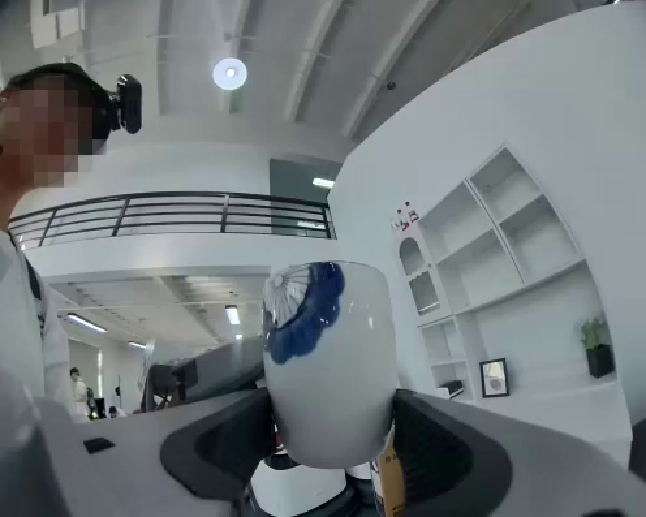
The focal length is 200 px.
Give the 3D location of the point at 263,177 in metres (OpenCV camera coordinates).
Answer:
(-1.087, -1.504, 3.509)

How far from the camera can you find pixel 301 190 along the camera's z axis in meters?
3.78

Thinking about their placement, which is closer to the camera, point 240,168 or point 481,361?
point 481,361

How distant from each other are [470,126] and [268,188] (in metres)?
3.08

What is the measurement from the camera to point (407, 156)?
1.67 m

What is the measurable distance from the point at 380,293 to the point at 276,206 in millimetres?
3346

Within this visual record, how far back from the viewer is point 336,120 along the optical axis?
434.9 centimetres

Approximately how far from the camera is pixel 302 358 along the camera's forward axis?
82mm

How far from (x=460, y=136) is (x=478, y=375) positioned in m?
1.59

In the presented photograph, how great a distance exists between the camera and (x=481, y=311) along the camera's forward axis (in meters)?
0.97

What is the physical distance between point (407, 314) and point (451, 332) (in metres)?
0.42

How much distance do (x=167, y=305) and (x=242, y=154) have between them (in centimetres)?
317.7

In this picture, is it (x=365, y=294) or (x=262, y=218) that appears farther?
(x=262, y=218)

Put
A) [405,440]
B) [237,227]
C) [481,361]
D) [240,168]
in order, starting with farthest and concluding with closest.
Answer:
[240,168] > [237,227] > [481,361] > [405,440]

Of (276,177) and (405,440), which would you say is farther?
(276,177)

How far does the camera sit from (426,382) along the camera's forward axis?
1.18m

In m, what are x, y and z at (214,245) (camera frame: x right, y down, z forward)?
(-1.334, -0.188, 2.276)

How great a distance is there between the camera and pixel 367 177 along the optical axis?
229.7 cm

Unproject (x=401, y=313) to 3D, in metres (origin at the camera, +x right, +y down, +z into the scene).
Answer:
(0.682, 0.462, 1.563)

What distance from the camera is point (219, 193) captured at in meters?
2.94

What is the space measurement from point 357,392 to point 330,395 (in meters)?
0.01

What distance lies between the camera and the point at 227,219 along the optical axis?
2794mm

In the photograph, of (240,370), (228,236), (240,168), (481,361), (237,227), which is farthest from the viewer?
(240,168)
